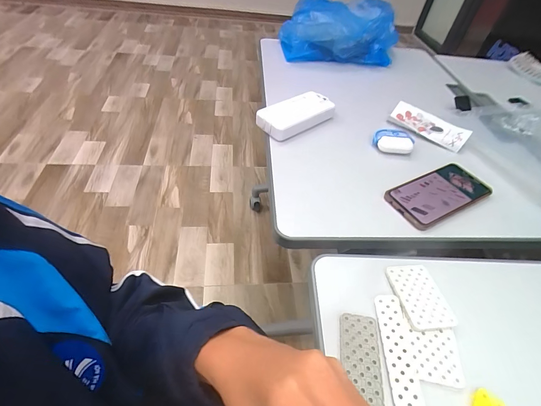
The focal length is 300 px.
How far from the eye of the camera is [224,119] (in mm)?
1655

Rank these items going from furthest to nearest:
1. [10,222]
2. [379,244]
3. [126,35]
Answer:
1. [126,35]
2. [379,244]
3. [10,222]

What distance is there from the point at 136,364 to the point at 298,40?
0.73 meters

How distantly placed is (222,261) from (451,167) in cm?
78.9

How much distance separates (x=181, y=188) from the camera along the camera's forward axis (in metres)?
1.28

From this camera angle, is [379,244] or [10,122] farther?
[10,122]

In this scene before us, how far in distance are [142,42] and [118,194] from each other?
4.548 feet

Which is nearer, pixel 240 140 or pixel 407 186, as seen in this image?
pixel 407 186

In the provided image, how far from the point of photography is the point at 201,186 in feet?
4.18

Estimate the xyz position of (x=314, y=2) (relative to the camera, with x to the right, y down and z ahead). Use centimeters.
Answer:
(10.6, -48.4, 71.4)

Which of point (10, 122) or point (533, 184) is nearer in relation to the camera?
point (533, 184)

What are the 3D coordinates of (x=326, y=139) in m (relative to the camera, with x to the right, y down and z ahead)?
(0.099, -0.113, 0.526)

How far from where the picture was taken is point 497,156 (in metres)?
0.52

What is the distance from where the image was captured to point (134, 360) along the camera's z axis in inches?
9.70

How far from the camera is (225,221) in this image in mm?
1163

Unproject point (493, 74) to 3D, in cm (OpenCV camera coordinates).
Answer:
(65.5, -37.8, 86.7)

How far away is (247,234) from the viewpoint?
3.759 ft

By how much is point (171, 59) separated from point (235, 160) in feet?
3.22

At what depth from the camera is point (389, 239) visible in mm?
386

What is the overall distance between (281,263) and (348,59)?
71.1 centimetres

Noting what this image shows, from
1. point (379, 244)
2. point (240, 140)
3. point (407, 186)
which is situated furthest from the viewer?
point (240, 140)

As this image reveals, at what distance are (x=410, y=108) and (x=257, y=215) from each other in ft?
2.45

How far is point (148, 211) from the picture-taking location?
3.831 ft
